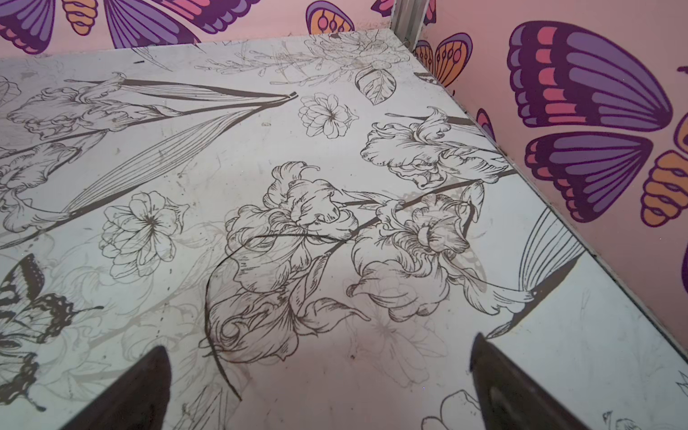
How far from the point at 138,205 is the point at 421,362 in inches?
8.14

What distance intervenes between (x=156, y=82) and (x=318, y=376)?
297mm

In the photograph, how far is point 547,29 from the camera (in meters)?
0.28

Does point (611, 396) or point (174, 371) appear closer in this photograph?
point (174, 371)

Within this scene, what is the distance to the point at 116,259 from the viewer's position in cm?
18.3

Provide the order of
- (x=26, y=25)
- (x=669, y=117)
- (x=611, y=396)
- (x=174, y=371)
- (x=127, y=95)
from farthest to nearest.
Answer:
(x=26, y=25), (x=127, y=95), (x=669, y=117), (x=611, y=396), (x=174, y=371)

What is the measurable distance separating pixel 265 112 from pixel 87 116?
157 mm

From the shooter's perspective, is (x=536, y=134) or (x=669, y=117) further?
(x=536, y=134)

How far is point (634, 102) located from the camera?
238mm

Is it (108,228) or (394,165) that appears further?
(394,165)

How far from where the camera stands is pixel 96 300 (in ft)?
0.55

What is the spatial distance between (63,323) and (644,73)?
402 mm

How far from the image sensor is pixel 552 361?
187 mm

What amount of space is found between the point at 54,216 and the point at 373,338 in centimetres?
22.2

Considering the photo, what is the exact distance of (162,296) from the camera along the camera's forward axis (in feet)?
0.58

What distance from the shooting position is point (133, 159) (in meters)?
0.23

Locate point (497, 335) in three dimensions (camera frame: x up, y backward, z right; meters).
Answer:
(-0.064, -0.190, 0.088)

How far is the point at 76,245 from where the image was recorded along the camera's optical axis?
0.18 meters

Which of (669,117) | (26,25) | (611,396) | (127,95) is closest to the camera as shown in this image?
(611,396)

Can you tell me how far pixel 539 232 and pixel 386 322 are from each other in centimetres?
13.8

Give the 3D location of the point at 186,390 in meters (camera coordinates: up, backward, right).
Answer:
(-0.081, -0.153, -0.079)

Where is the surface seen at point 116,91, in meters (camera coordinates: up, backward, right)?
(0.112, -0.272, -0.222)

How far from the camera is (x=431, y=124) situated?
0.973 ft
